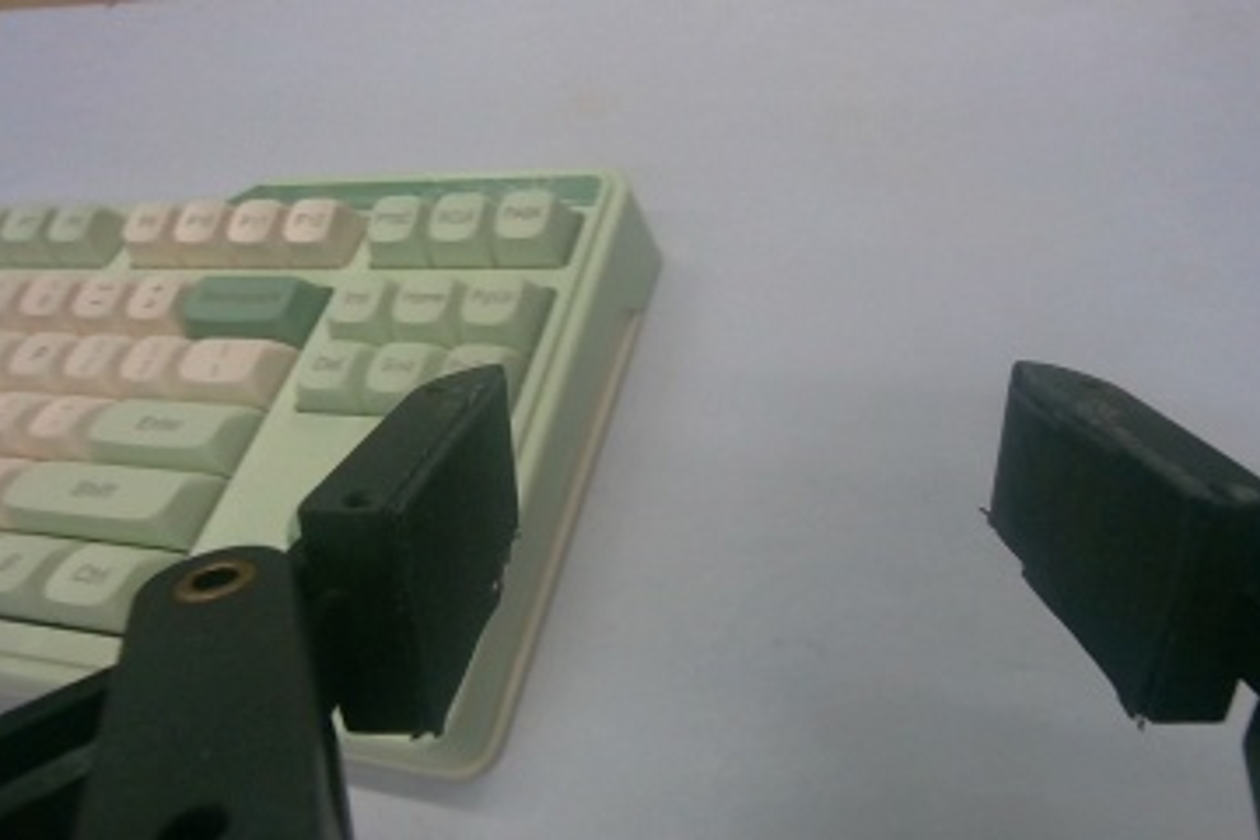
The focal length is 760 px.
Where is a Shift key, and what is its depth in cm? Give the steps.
Location: (103, 502)
Endpoints: (108, 542), (116, 465)
Apparent size = sqrt((116 - 108)^2 + (542 - 465)^2) = 77 px
True size: about 1.8 cm
Distance from the camera = focal length * true size / apparent size = 760 * 1.8 / 77 = 17.8 cm
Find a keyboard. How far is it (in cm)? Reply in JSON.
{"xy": [201, 337], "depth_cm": 19.9}
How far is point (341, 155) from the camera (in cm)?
30.4
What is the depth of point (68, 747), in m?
0.06
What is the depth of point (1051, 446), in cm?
8.6
